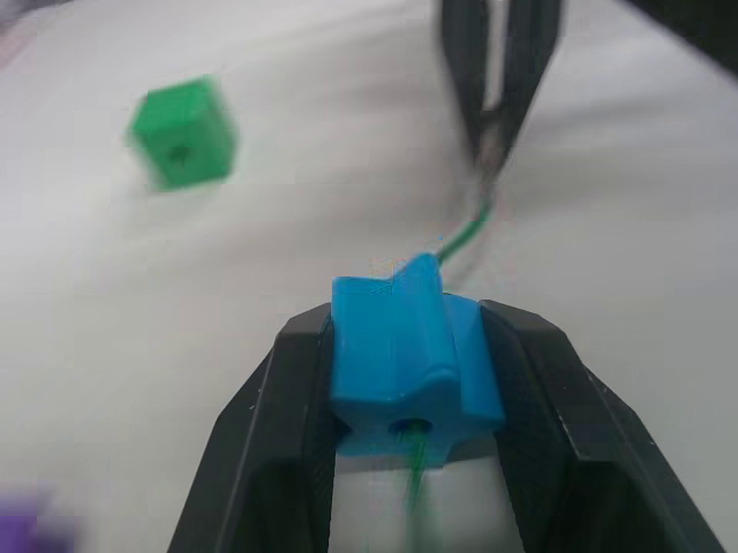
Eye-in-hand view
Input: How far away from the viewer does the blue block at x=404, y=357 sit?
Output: 7.6 cm
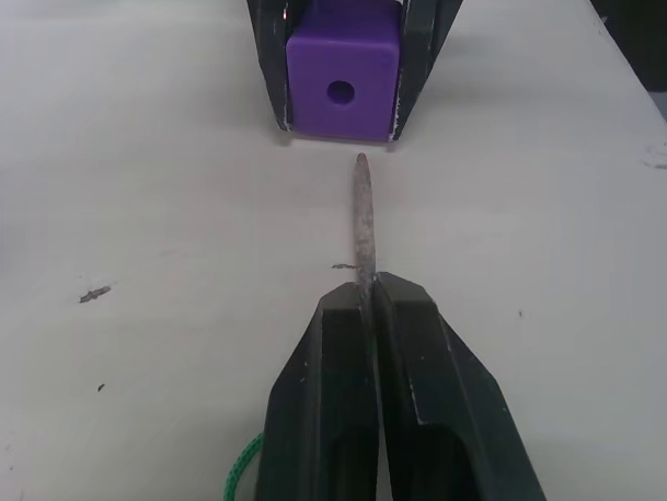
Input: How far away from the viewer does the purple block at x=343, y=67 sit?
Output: 11.5 cm
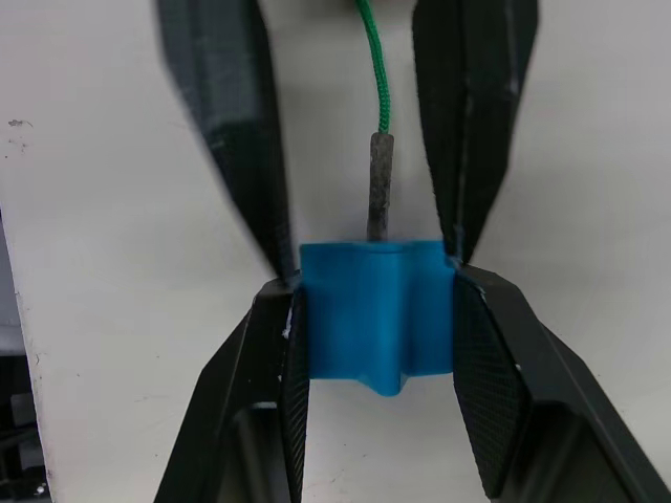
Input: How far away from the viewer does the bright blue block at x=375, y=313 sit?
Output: 8.0 cm
